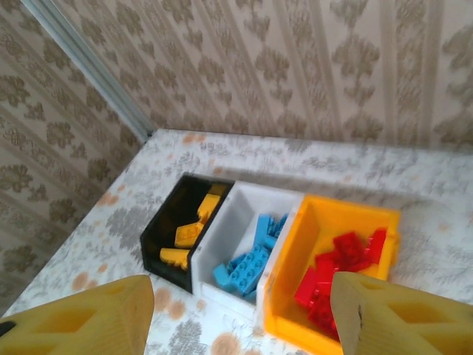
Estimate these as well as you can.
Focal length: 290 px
Q: Quick one: lateral offset from the jaws to the orange bin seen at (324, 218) in meters?
A: Right 0.120 m
Q: In gripper-forward terms, how far away is the orange bin from the tips in meters?
A: Approx. 0.270 m
